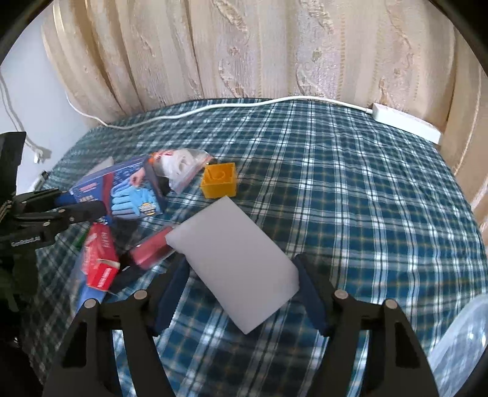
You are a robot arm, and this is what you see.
[INFO] the white sponge block at x=244, y=269 width: 0.047 metres.
[INFO] further back: the power strip at x=389, y=116 or the white sponge block at x=244, y=269: The power strip.
